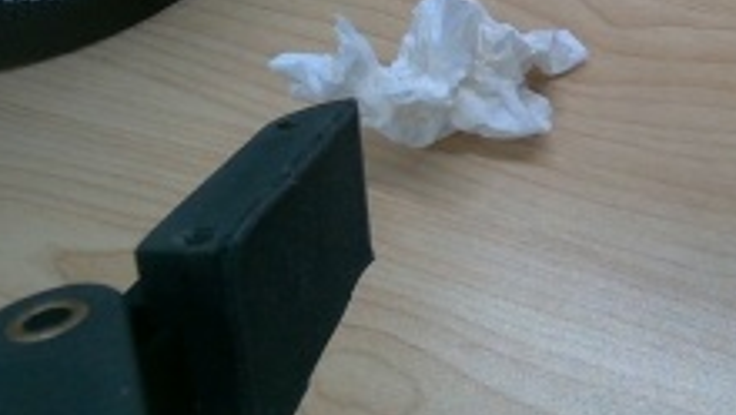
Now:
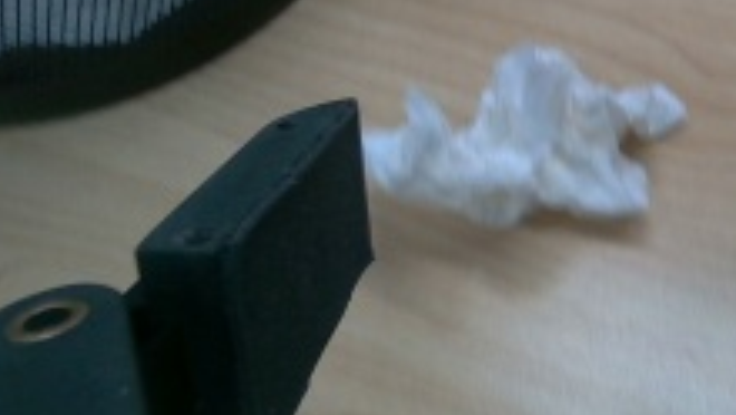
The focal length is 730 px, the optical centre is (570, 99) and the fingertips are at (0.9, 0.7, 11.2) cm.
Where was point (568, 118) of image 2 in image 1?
[479, 53]
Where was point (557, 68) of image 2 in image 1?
[468, 7]
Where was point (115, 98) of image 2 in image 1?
[51, 51]
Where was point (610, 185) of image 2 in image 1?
[516, 111]
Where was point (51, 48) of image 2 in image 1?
out of view
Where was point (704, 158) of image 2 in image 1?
[601, 91]
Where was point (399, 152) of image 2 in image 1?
[330, 69]
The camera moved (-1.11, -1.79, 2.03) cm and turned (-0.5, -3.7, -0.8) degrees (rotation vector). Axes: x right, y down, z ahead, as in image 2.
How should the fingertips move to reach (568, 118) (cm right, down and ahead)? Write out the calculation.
In image 1: (479, 53)
Lens distortion: small
Corrected for the turn = (479, 53) rotated by (0.5, 3.7, 0.8) degrees = (527, 46)
Shift in y = 46 - 118 = -72 px
Pixels from centre = 46 - 99 = -53 px
Depth = (focal length * move down - pixels from centre * move ahead) / shift = (730 * (-1.79) - (-53) * 2.03) / (-72) = (-1306.7 - (-107.59)) / (-72) = -1199.11 / (-72) = 16.7 cm
Right of the camera = (x - centre x) * depth / focal length = (568 - 570) * 16.7 / 730 = 0.0 cm
Down from the camera = (y - centre y) * depth / focal length = (118 - 99) * 16.7 / 730 = 0.4 cm
From the fingertips = (right, down, depth) - fingertips = (0.0, 0.4, 16.7) - (0.9, 0.7, 11.2) = (-0.9, -0.3, 5.5) cm
Between the fingers? no
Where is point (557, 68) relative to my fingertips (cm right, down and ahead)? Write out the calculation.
In image 1: (468, 7)
Lens distortion: small
Corrected for the turn = (468, 7) rotated by (0.5, 3.7, 0.8) degrees = (517, 0)
Shift in y = 0 - 68 = -68 px
Pixels from centre = 0 - 99 = -99 px
Depth = (focal length * move down - pixels from centre * move ahead) / shift = (730 * (-1.79) - (-99) * 2.03) / (-68) = (-1306.7 - (-200.97)) / (-68) = -1105.73 / (-68) = 16.3 cm
Right of the camera = (x - centre x) * depth / focal length = (557 - 570) * 16.3 / 730 = -0.3 cm
Down from the camera = (y - centre y) * depth / focal length = (68 - 99) * 16.3 / 730 = -0.7 cm
From the fingertips = (right, down, depth) - fingertips = (-0.3, -0.7, 16.3) - (0.9, 0.7, 11.2) = (-1.2, -1.4, 5.1) cm
Between the fingers? no
